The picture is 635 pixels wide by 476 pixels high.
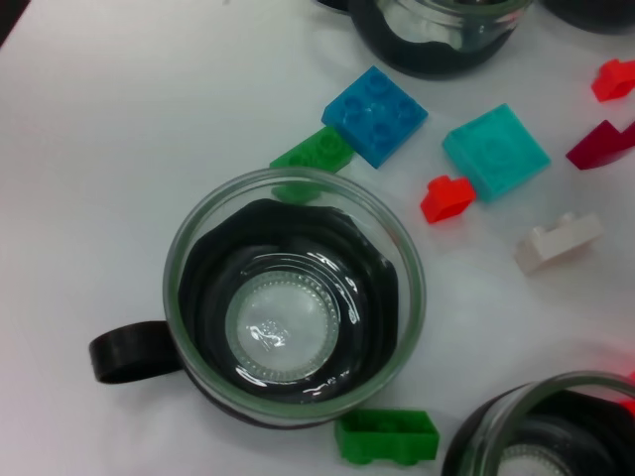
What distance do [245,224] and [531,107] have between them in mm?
150

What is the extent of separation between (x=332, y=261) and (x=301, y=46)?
0.107 meters

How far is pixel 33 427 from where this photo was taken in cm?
19.1

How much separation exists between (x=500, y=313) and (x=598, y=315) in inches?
1.61

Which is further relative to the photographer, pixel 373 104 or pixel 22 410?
pixel 373 104

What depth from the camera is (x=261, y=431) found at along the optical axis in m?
0.201

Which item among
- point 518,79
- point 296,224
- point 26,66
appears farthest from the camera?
point 518,79

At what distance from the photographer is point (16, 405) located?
193mm

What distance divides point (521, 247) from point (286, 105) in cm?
11.2

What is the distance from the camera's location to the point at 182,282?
184mm

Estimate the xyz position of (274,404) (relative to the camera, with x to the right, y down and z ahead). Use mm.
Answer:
(-14, 45, 167)

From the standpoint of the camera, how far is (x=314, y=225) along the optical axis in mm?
207

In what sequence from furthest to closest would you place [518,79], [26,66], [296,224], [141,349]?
[518,79], [26,66], [296,224], [141,349]

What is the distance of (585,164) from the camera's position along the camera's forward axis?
0.259 metres

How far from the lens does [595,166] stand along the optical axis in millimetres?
263

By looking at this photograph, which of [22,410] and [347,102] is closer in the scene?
[22,410]

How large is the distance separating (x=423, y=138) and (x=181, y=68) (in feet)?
0.345

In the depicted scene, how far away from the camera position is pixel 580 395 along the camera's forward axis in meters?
0.200

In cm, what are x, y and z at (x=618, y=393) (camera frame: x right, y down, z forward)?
(10.0, 5.2, 20.6)

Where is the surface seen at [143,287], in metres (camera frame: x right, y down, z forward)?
(-0.064, 0.016, 0.213)

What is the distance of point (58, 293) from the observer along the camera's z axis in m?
0.208

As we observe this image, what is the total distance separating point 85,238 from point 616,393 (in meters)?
0.192
